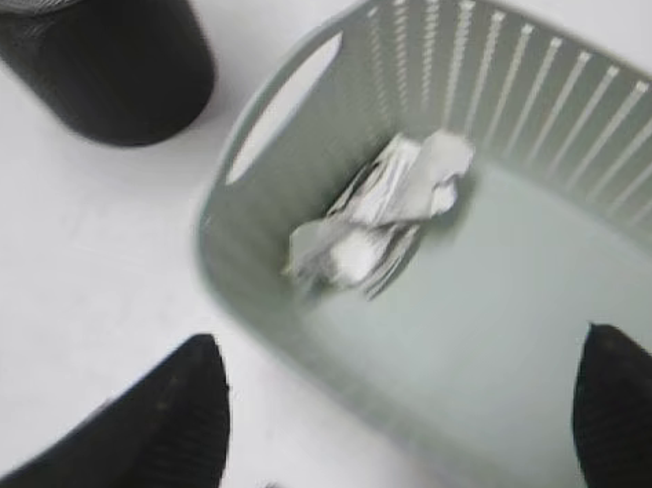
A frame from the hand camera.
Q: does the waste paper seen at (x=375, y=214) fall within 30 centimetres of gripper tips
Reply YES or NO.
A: YES
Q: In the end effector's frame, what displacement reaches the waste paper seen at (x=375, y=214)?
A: left by 0.9 centimetres, then down by 2.9 centimetres, then forward by 15.2 centimetres
